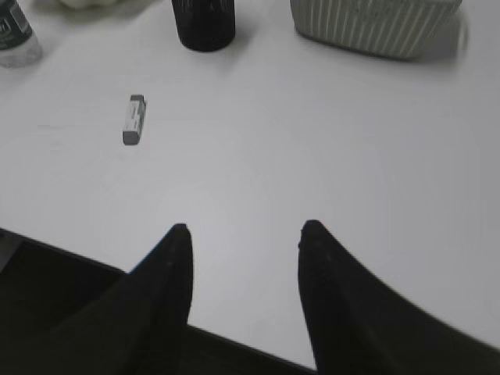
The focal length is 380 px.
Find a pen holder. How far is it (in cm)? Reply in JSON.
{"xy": [205, 23], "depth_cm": 46.0}
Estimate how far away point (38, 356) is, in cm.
5.8
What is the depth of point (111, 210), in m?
0.368
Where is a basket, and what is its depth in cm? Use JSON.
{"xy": [396, 29], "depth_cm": 43.6}
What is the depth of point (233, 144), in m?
0.408
